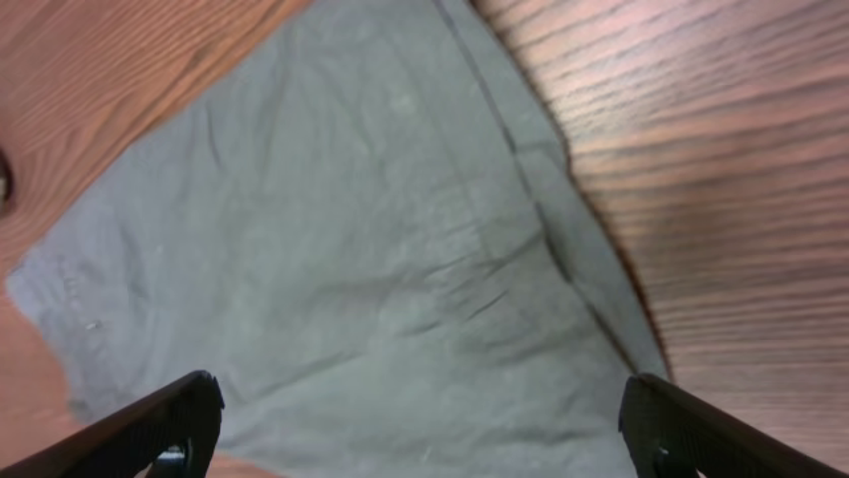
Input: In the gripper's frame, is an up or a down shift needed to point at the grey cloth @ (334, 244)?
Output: down
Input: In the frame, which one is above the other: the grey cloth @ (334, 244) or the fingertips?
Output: The grey cloth @ (334, 244).
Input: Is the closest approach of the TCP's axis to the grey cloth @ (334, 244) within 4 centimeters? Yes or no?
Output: No.
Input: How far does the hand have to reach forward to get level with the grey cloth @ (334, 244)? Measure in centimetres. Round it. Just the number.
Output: 18
